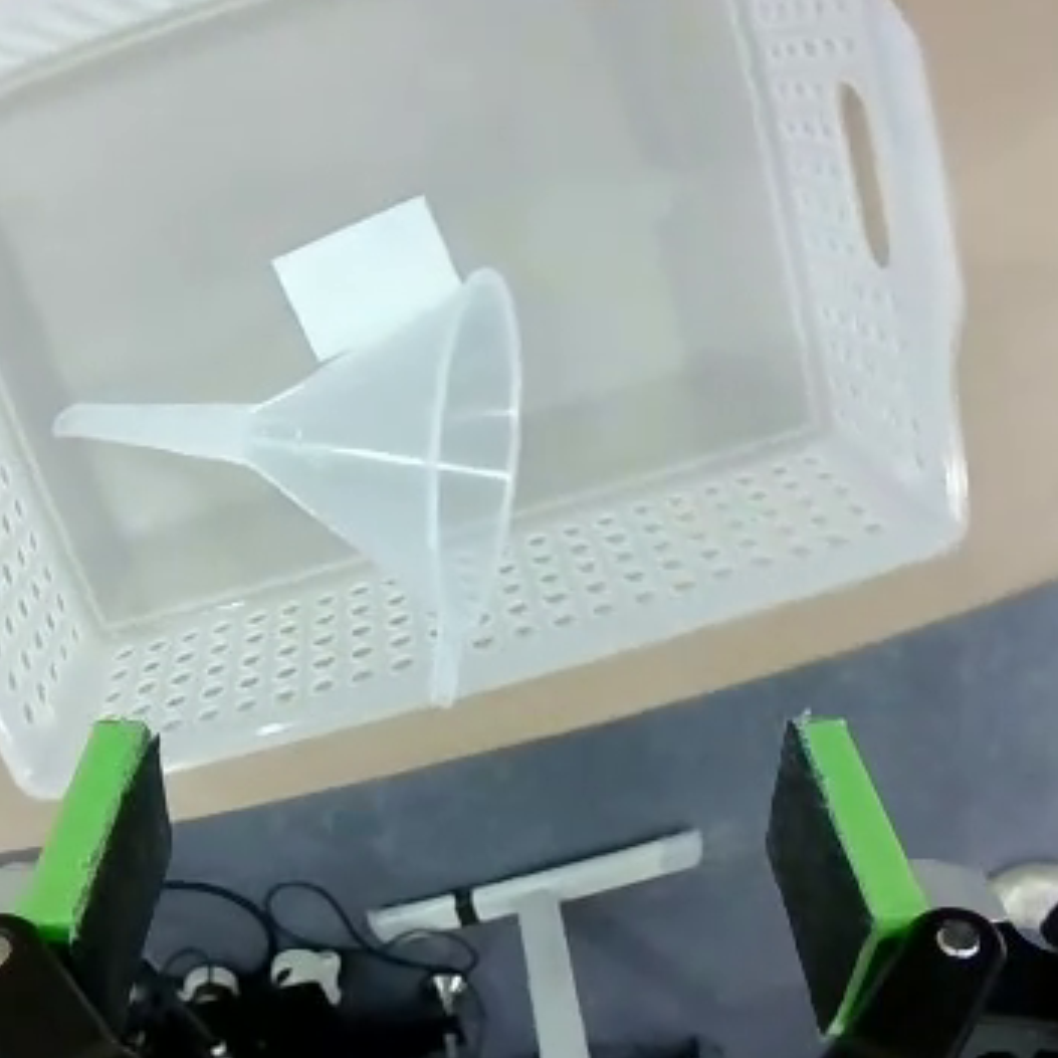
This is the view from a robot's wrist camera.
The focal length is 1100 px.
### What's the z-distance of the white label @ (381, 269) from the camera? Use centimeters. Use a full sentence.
The white label @ (381, 269) is at a depth of 33.2 cm.

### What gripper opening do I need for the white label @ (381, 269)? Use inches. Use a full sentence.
From the image, the width of the white label @ (381, 269) is estimated at 1.4 in.

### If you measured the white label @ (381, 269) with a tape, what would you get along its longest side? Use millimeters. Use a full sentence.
The estimated length of the white label @ (381, 269) is 51 mm.

